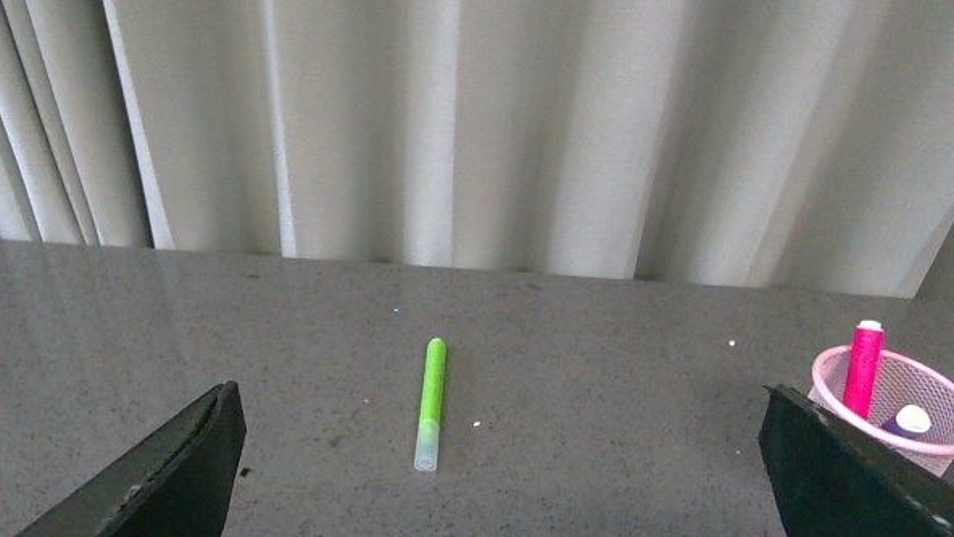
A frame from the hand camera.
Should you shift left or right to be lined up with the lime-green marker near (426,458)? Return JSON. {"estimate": "left"}
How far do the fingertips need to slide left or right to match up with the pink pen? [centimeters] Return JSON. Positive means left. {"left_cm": -25.7}
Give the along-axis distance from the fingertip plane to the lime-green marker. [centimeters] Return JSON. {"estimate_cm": 24.4}
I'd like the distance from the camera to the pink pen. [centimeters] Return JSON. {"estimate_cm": 39.6}
